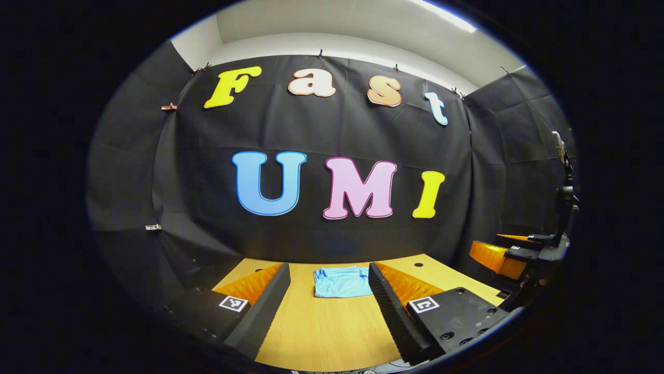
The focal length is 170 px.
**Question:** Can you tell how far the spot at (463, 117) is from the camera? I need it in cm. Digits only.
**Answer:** 83.3

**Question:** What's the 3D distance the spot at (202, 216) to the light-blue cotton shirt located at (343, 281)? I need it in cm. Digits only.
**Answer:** 75.9

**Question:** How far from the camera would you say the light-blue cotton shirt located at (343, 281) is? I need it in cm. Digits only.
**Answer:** 64.9

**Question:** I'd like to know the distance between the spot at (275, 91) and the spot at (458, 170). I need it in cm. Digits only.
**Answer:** 117.6

